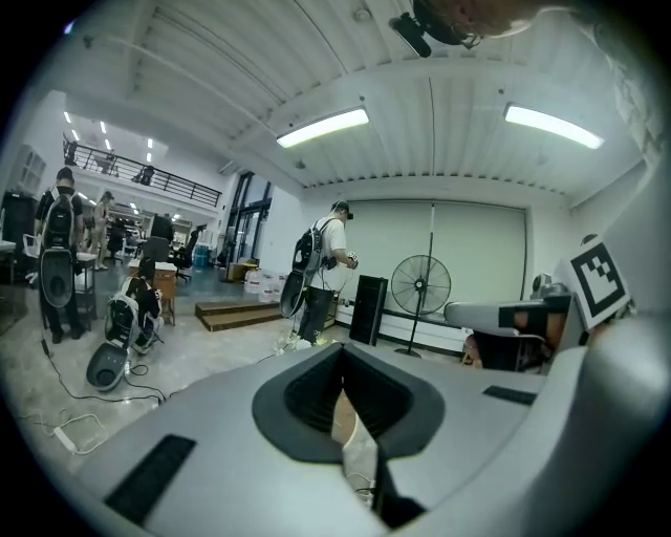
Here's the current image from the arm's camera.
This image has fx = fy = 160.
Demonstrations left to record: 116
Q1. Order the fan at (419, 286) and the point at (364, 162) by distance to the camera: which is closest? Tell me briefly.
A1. the fan at (419, 286)

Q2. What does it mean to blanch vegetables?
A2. Boil them briefly, then cool them in ice water

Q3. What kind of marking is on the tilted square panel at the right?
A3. A black-and-white blocky marker pattern

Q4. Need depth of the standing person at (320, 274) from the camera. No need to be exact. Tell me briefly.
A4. The standing person at (320, 274) sits about 5 ft away.

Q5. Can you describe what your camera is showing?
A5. A wide fisheye view of a bright, white-walled workspace, with several people wearing backpack-like gear, a large fan on a stand and a gripper in the foreground.

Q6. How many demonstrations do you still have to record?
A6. I still have 116 demonstrations to record.

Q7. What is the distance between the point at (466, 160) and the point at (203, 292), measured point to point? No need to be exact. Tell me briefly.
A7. The distance is about 16 ft.

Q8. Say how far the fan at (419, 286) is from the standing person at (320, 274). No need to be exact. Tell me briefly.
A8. Approximately 4 ft.

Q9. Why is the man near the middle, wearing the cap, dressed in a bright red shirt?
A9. His shirt is white, not red.

